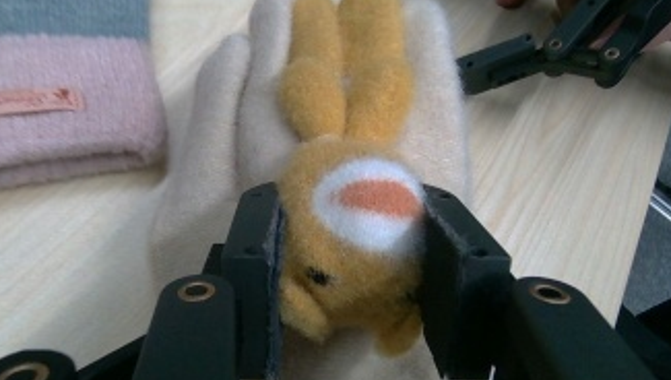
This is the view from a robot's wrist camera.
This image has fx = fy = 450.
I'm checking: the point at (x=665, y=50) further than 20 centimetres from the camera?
Yes.
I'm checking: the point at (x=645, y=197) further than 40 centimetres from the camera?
No.
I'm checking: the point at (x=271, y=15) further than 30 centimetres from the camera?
No.
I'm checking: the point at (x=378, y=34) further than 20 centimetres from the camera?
No.
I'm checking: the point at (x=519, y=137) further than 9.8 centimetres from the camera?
Yes.
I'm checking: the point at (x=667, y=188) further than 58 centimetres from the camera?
Yes.
